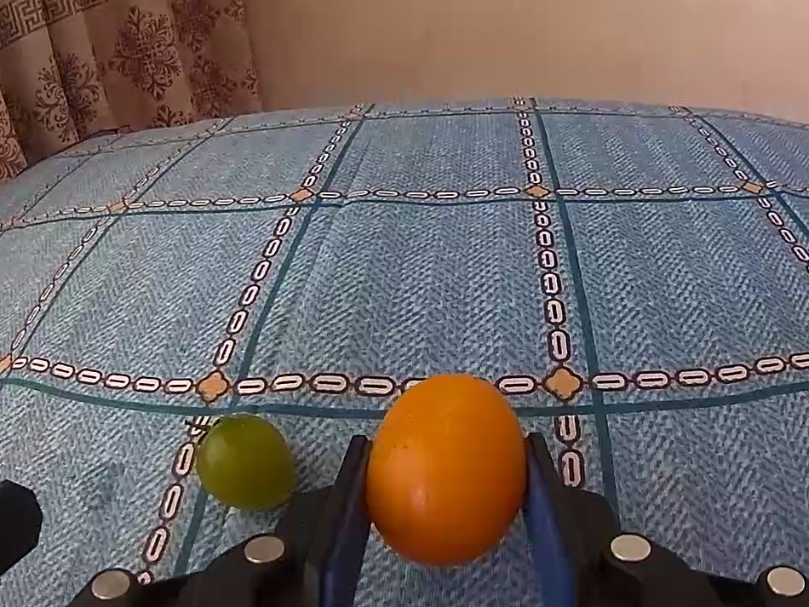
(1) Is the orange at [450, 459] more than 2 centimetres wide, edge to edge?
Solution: Yep
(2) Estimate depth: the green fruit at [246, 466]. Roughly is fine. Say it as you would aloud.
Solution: Thirteen centimetres
